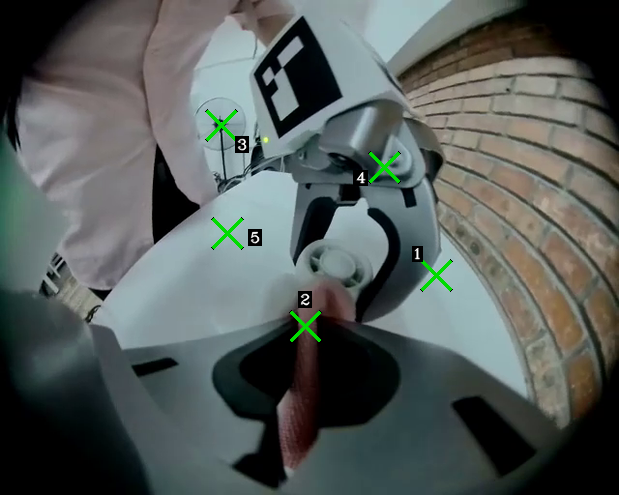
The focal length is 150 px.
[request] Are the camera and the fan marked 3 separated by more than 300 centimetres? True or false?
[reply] False
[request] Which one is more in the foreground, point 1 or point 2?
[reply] Point 2
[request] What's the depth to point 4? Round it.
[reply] About 8 centimetres
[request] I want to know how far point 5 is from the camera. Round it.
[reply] About 20 centimetres
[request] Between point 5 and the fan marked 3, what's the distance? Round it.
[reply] About 224 centimetres
